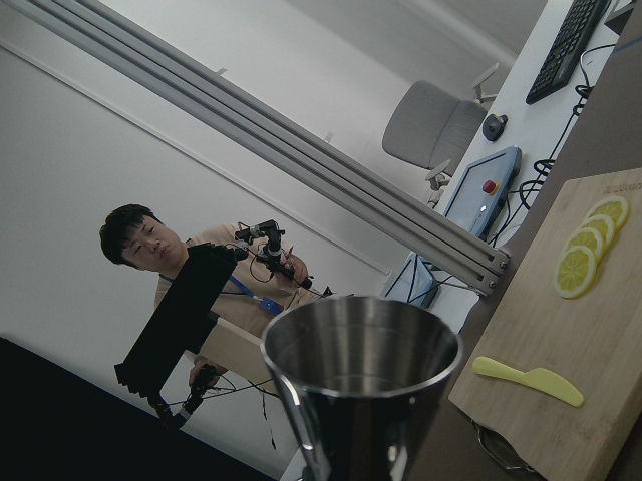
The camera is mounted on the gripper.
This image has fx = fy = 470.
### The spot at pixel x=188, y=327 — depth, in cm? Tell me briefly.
Measured from the camera, the spot at pixel x=188, y=327 is 121cm away.

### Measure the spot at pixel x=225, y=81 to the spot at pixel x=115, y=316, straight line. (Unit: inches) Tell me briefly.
The estimated distance from the spot at pixel x=115, y=316 to the spot at pixel x=225, y=81 is 84in.

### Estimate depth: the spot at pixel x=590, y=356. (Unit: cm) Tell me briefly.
The camera sees the spot at pixel x=590, y=356 at a depth of 43cm.

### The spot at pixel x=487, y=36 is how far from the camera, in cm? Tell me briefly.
The spot at pixel x=487, y=36 has a depth from the camera of 243cm.

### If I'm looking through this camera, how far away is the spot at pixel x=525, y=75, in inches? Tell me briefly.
Along the camera's viewing axis, the spot at pixel x=525, y=75 is 52in out.

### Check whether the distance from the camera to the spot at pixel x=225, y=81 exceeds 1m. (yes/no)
no

